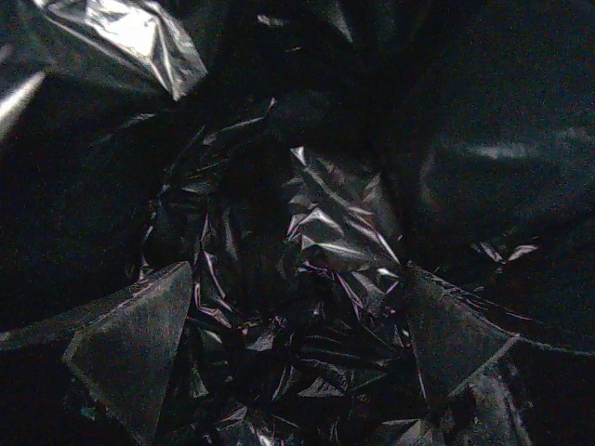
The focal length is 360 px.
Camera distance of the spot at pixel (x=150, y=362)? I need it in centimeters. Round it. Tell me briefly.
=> 11 centimeters or so.
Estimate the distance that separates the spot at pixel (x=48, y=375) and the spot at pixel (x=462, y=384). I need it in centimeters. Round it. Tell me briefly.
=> ~10 centimeters
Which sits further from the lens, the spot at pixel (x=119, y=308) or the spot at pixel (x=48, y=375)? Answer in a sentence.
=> That's the spot at pixel (x=119, y=308).
